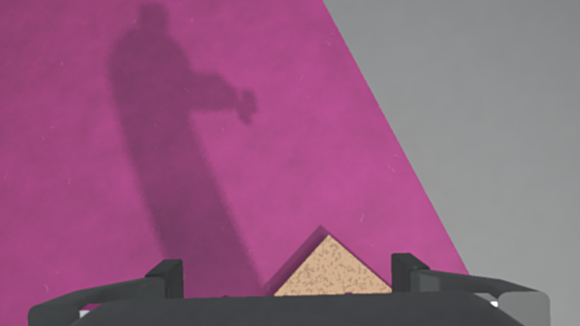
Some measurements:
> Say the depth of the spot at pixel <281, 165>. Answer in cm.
approx. 47.9 cm
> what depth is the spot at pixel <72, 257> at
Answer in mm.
approx. 454 mm
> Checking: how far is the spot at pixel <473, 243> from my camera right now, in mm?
approx. 1158 mm
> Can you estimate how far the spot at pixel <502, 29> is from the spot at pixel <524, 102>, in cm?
approx. 35.0 cm
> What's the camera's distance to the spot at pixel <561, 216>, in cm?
approx. 116.7 cm
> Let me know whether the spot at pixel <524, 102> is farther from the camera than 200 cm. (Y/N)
N
